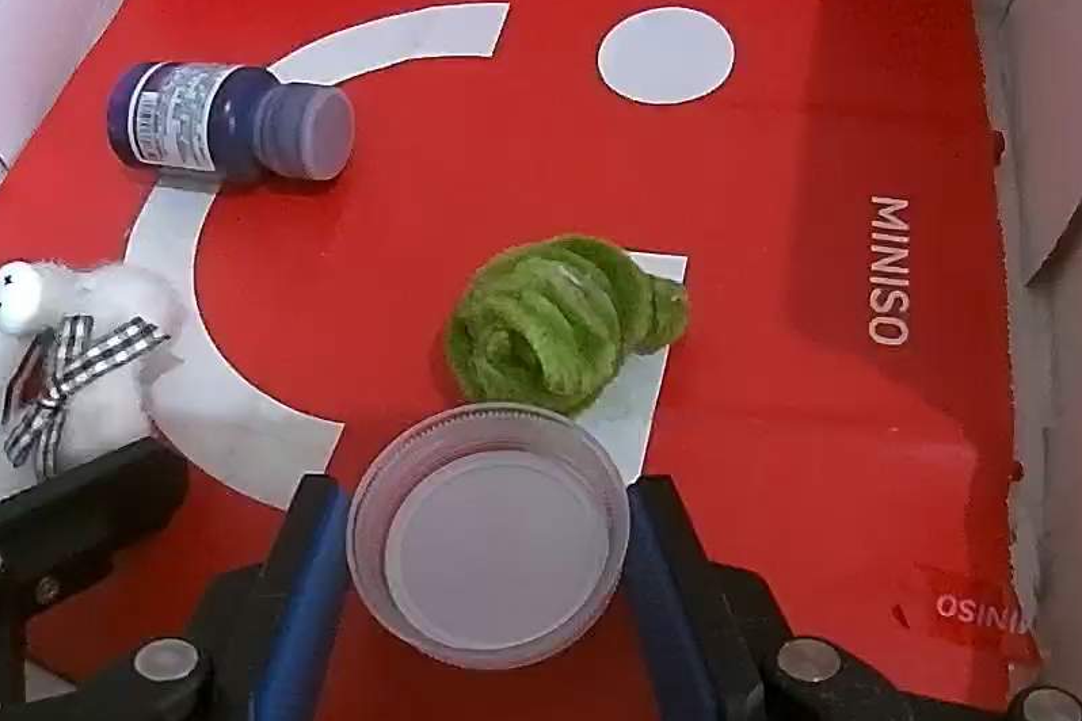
depth check: the green fuzzy ball vs the dark blue bottle, which is farther
1. the dark blue bottle
2. the green fuzzy ball
1
how wide the dark blue bottle is?
1. 122 mm
2. 57 mm
3. 26 mm
3
dist the dark blue bottle located at (231, 122) to the green fuzzy ball located at (556, 332)?
1. 45 mm
2. 92 mm
3. 21 mm
2
